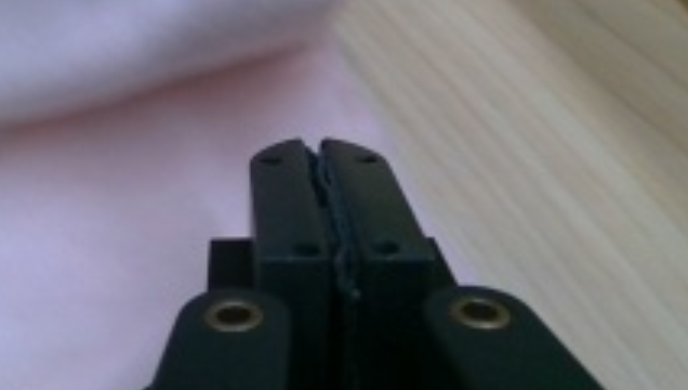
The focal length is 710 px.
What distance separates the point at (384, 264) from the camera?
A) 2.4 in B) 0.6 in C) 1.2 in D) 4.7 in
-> A
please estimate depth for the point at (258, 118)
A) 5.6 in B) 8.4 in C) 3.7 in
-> A
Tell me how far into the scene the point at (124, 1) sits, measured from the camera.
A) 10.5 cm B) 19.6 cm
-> A
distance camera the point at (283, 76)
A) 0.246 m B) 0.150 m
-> B
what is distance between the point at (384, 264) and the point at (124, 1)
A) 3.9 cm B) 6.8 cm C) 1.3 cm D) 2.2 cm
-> B
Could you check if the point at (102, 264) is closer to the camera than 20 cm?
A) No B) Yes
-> B
